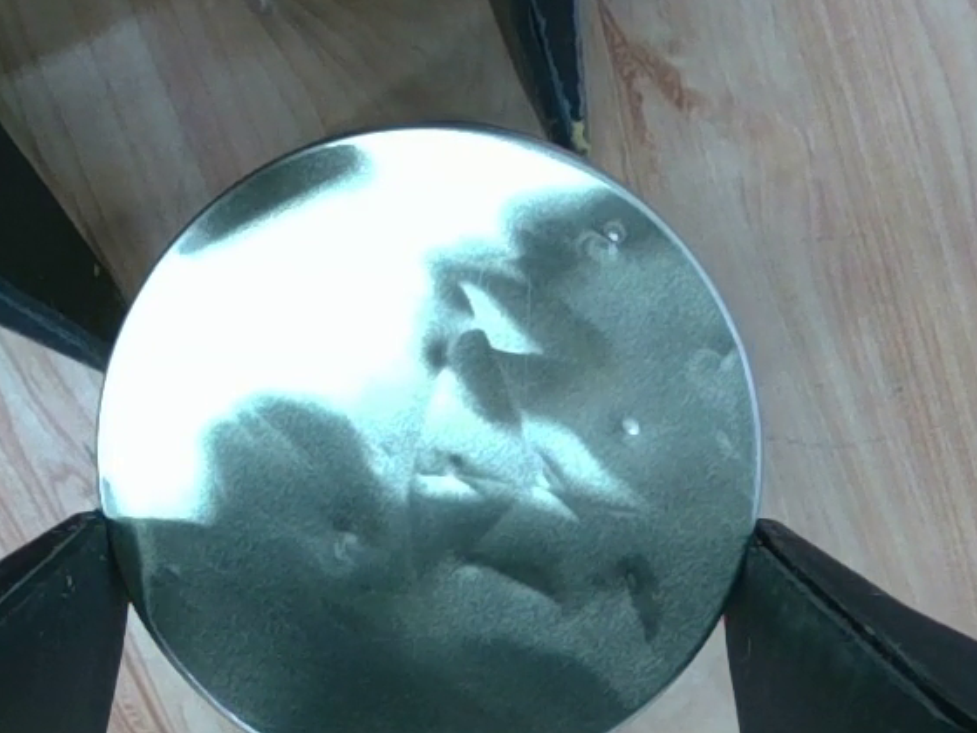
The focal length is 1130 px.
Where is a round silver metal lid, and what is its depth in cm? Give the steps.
Location: (426, 416)
Endpoints: (100, 455), (758, 455)
Apparent size = 758 − 100 = 658 px
True size ≈ 7.8 cm
Distance from the camera = focal length × true size ÷ apparent size = 1130 × 7.8 ÷ 658 = 13.4 cm
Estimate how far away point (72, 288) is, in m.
0.184
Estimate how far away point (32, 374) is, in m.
0.212
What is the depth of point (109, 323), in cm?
19.3
